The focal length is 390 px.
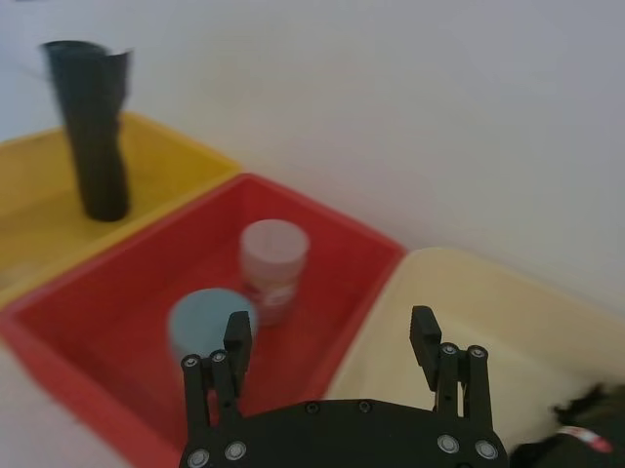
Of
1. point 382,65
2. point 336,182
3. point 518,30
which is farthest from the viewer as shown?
point 336,182

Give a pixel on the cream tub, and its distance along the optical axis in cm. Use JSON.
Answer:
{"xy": [488, 293], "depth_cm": 34.9}

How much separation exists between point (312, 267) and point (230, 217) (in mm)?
102

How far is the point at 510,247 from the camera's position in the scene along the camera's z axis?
36.8 centimetres

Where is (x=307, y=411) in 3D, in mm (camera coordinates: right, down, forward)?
(-2, 53, 113)

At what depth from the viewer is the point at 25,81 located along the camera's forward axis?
576 millimetres

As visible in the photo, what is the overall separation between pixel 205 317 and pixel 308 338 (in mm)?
128

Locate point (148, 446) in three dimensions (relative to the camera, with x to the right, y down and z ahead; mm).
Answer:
(-85, 109, 195)

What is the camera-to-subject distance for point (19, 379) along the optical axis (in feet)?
0.859

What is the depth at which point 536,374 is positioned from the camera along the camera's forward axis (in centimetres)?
34.7

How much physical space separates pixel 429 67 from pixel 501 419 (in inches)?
11.80

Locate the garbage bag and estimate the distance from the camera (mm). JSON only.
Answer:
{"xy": [566, 451], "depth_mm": 255}

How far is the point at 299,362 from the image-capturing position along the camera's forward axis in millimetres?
323

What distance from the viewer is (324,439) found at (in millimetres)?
105

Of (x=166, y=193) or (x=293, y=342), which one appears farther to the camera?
(x=166, y=193)

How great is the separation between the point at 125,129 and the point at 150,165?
5.2 centimetres

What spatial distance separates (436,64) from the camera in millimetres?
321

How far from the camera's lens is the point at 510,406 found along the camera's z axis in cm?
32.2

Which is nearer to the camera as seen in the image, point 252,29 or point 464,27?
point 464,27
